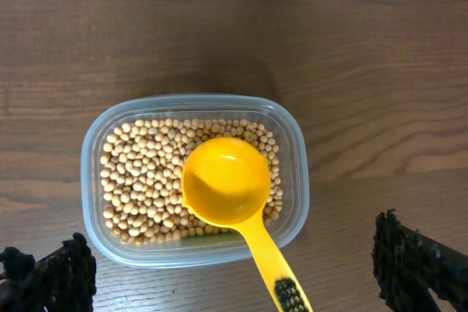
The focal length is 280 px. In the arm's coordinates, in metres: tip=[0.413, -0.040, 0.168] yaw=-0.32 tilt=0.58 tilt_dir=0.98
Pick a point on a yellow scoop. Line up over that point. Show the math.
Yellow scoop: pixel (224, 173)
Going straight down, the gripper lands at: (195, 219)
Gap right in the picture ≈ 0.020 m
Gap up in the picture ≈ 0.035 m
Picture right, in the arm's axes = (cos(yaw), sin(yaw)) = (cos(-0.32), sin(-0.32)) = (0.949, -0.315)
Picture up, in the arm's axes = (-sin(yaw), cos(yaw)) = (0.315, 0.949)
Move = gap right × picture right + gap up × picture up = 0.020 × (0.949, -0.315) + 0.035 × (0.315, 0.949) = (0.030, 0.027) m
New position = tip + move = (0.413, -0.040) + (0.030, 0.027) = (0.443, -0.013) m
Length of the move = √(0.030² + 0.027²) = 0.040 m
Already lined up (within 0.02 m)? 0.040 ≥ 0.02, so no
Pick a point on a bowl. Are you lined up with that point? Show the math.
Bowl: pixel (200, 250)
Going straight down, the gripper lands at: (195, 219)
Gap right in the picture ≈ 0.003 m
Gap up in the picture ≈ -0.021 m
Picture right, in the arm's axes = (cos(yaw), sin(yaw)) = (cos(-0.32), sin(-0.32)) = (0.949, -0.315)
Picture up, in the arm's axes = (-sin(yaw), cos(yaw)) = (0.315, 0.949)
Move = gap right × picture right + gap up × picture up = 0.003 × (0.949, -0.315) + (-0.021) × (0.315, 0.949) = (-0.004, -0.021) m
New position = tip + move = (0.413, -0.040) + (-0.004, -0.021) = (0.409, -0.061) m
Length of the move = √((-0.004)² + (-0.021)²) = 0.021 m
Lined up (within 0.02 m)? 0.021 ≥ 0.02, so no
